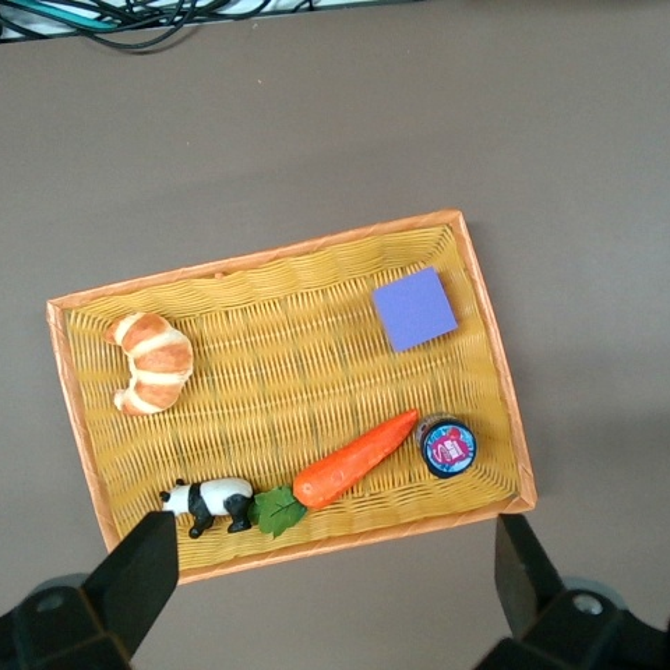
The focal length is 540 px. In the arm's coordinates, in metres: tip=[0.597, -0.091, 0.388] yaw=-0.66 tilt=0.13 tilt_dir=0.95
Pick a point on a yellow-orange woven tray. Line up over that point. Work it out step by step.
Yellow-orange woven tray: at (299, 370)
Going straight down, the gripper lands at: (363, 417)
Gap right in the picture ~ -0.064 m
Gap up in the picture ~ 0.048 m
Picture right, in the arm's axes = (cos(yaw), sin(yaw)) = (cos(-0.66), sin(-0.66)) = (0.790, -0.613)
Picture up, in the arm's axes = (-sin(yaw), cos(yaw)) = (0.613, 0.790)
Move = gap right * picture right + gap up * picture up = -0.064 * (0.790, -0.613) + 0.048 * (0.613, 0.790) = (-0.021, 0.077) m
New position = tip + move = (0.597, -0.091) + (-0.021, 0.077) = (0.576, -0.014) m
Length of the move = sqrt((-0.021)**2 + 0.077**2) = 0.080 m
Lined up before moving (within 0.02 m)? 0.080 >= 0.02, so no
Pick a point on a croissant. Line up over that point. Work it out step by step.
Croissant: at (157, 348)
Going straight down, the gripper lands at: (363, 417)
Gap right in the picture ~ -0.190 m
Gap up in the picture ~ 0.072 m
Picture right, in the arm's axes = (cos(yaw), sin(yaw)) = (cos(-0.66), sin(-0.66)) = (0.790, -0.613)
Picture up, in the arm's axes = (-sin(yaw), cos(yaw)) = (0.613, 0.790)
Move = gap right * picture right + gap up * picture up = -0.190 * (0.790, -0.613) + 0.072 * (0.613, 0.790) = (-0.106, 0.173) m
New position = tip + move = (0.597, -0.091) + (-0.106, 0.173) = (0.491, 0.082) m
Length of the move = sqrt((-0.106)**2 + 0.173**2) = 0.203 m
Lined up before moving (within 0.02 m)? 0.203 >= 0.02, so no
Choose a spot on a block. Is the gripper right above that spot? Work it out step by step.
Block: at (413, 307)
Going straight down, the gripper lands at: (363, 417)
Gap right in the picture ~ 0.049 m
Gap up in the picture ~ 0.104 m
Picture right, in the arm's axes = (cos(yaw), sin(yaw)) = (cos(-0.66), sin(-0.66)) = (0.790, -0.613)
Picture up, in the arm's axes = (-sin(yaw), cos(yaw)) = (0.613, 0.790)
Move = gap right * picture right + gap up * picture up = 0.049 * (0.790, -0.613) + 0.104 * (0.613, 0.790) = (0.102, 0.052) m
New position = tip + move = (0.597, -0.091) + (0.102, 0.052) = (0.699, -0.039) m
Length of the move = sqrt(0.102**2 + 0.052**2) = 0.114 m
Lined up (within 0.02 m)? 0.114 >= 0.02, so no
